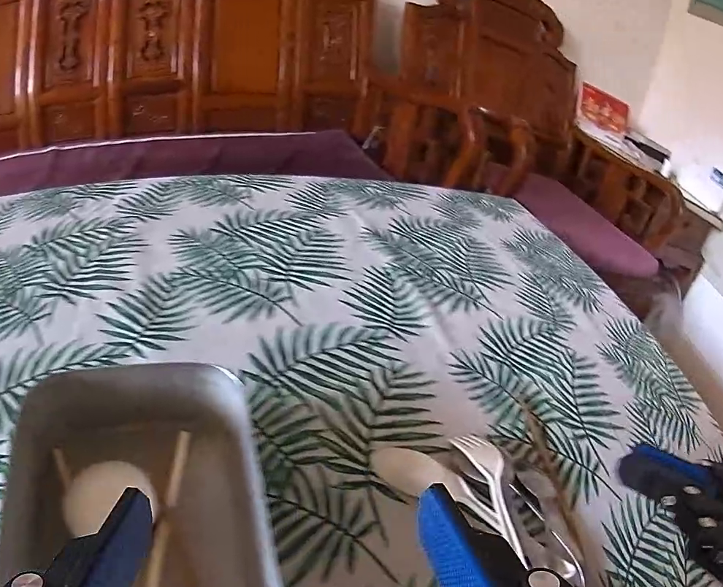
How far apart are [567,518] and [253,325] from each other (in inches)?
10.75

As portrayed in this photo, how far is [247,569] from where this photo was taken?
0.615 feet

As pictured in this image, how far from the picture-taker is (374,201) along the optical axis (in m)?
0.59

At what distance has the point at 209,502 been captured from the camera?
0.21 m

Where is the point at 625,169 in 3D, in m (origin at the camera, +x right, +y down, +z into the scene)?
(0.864, -0.437, 1.246)

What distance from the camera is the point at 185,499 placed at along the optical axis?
0.21 m

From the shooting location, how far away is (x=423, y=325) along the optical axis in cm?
39.1

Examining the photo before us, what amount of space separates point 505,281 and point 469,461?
27.0 cm

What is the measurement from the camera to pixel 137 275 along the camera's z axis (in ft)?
1.19

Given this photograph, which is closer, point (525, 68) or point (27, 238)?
point (27, 238)

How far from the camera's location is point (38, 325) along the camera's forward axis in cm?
28.7

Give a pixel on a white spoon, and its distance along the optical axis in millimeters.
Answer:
(101,490), 179 millimeters

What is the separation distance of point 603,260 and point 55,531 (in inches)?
44.71

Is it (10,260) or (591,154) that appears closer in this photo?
(10,260)

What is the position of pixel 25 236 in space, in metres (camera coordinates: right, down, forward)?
(-0.352, -0.080, 0.383)

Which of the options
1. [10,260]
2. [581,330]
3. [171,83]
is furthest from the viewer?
[171,83]

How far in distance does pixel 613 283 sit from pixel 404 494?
1.03 meters

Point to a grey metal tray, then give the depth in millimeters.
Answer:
(266,538), 160 millimeters

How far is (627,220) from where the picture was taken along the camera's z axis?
1.27m
